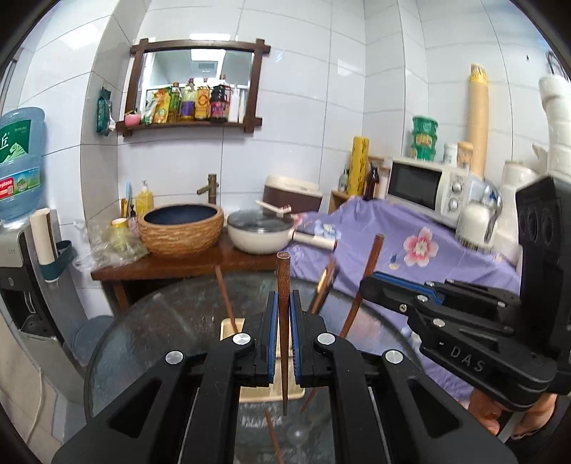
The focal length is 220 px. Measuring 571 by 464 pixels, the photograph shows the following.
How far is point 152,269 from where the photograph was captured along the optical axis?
2.280 ft

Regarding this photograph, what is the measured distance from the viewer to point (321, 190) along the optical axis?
4.460 feet

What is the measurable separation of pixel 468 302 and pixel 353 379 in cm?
12.2

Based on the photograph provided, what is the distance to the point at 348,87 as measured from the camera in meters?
1.142

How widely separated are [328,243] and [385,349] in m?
0.477

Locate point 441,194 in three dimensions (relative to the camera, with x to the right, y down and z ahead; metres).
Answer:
(0.653, -0.191, 0.733)

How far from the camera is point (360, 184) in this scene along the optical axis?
120.3 cm

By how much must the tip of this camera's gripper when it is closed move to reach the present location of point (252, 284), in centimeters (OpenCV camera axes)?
(-10.5, 10.9, 56.9)

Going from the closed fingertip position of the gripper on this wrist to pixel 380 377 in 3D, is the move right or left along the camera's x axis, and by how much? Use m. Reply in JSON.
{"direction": "right", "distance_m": 0.034}

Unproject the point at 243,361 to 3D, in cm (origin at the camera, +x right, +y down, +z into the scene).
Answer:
(-1.6, 4.5, 7.2)

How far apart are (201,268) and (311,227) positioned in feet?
1.562

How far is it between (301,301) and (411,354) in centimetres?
35.3

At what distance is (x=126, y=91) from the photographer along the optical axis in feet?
2.329

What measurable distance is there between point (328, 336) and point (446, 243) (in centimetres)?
82.4

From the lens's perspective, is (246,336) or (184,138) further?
(184,138)

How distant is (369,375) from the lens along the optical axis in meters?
0.064

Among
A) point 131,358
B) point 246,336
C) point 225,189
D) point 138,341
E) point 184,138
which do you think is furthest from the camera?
point 225,189

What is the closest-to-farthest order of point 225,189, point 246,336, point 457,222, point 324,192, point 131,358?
point 246,336 < point 131,358 < point 457,222 < point 225,189 < point 324,192

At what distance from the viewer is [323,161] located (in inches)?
50.73

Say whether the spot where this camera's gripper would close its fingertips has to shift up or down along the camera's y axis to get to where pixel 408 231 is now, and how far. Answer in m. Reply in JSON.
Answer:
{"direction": "up", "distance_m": 0.074}

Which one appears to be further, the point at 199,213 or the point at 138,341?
the point at 199,213

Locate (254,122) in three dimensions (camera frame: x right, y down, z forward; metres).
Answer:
(-0.157, -0.610, 1.018)

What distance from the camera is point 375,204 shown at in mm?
1039

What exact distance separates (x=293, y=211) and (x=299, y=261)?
0.278 meters

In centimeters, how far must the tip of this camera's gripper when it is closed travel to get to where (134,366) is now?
44.9

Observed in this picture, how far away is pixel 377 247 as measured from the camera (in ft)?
0.485

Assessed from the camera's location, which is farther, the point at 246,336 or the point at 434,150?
the point at 434,150
